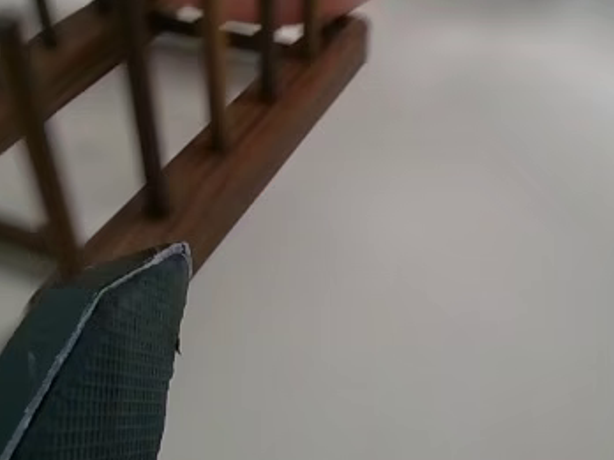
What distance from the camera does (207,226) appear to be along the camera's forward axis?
0.213m

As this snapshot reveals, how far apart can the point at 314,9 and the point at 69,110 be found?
4.13 inches

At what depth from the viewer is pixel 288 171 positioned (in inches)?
10.04

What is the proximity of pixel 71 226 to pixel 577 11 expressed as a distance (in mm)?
316

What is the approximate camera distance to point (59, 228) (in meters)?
0.163

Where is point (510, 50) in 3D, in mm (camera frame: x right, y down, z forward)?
(100, -89, 334)

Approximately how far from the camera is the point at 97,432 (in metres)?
0.074

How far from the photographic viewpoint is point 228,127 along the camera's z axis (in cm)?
22.5

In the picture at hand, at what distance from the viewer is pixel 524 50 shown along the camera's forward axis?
33.4cm

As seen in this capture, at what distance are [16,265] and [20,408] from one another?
0.165m

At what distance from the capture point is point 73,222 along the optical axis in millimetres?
165

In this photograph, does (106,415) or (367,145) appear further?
(367,145)

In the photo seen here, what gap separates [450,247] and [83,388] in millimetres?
168

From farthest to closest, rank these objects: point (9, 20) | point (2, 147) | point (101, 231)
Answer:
point (2, 147)
point (101, 231)
point (9, 20)

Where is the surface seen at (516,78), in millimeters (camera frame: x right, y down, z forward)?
(96, -70, 312)

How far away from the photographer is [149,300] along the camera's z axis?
9.0 cm

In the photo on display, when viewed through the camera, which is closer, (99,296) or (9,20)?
(99,296)

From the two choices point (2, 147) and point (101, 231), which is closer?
point (101, 231)

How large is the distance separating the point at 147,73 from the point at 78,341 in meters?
0.116

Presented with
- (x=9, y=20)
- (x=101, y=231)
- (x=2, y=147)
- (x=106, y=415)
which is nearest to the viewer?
(x=106, y=415)

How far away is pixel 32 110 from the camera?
14.1 centimetres

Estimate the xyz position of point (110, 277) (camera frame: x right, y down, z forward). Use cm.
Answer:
(-2.2, 0.5, 8.3)
